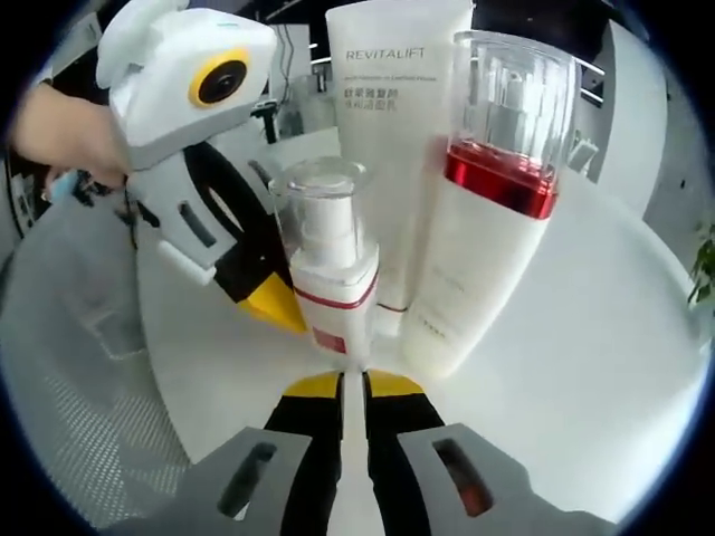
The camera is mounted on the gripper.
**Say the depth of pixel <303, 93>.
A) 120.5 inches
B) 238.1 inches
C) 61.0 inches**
A) 120.5 inches

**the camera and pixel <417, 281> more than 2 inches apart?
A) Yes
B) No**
A) Yes

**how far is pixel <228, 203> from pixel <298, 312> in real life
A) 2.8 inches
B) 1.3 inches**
A) 2.8 inches

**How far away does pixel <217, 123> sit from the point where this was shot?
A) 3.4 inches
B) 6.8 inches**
A) 3.4 inches

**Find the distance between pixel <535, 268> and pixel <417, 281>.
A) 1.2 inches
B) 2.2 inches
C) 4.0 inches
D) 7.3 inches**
D) 7.3 inches

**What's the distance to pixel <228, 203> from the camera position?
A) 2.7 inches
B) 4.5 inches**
B) 4.5 inches

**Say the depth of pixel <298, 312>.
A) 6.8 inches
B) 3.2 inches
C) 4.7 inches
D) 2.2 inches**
C) 4.7 inches

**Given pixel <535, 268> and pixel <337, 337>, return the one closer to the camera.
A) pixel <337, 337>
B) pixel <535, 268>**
A) pixel <337, 337>

